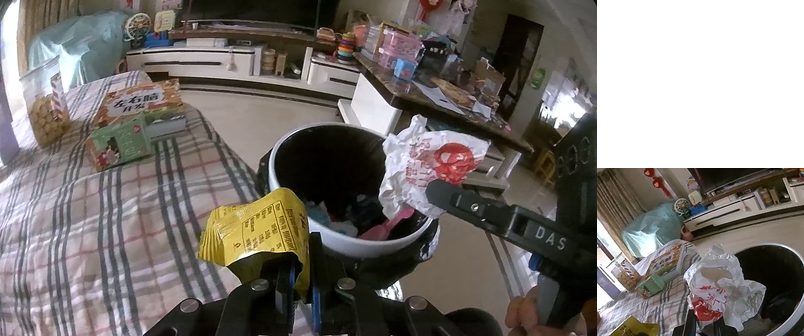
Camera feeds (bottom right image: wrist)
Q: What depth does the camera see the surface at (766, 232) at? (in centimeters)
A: 125.3
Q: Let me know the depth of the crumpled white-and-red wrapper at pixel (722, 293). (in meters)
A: 0.122
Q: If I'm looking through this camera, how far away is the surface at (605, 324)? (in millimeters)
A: 421
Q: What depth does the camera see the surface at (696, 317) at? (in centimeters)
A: 10.7
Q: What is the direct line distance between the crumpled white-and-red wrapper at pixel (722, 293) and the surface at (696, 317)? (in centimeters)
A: 3.0
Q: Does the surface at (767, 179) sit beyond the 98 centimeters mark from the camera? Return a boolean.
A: True
